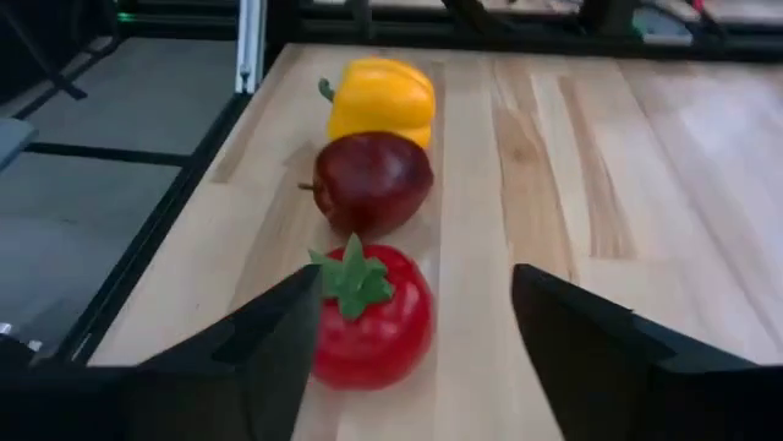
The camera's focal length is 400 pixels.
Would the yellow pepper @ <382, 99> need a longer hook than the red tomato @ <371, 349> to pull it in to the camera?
yes

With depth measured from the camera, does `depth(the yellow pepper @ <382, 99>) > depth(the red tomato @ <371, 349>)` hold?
yes

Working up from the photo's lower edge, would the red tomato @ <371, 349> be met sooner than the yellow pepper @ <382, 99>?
yes

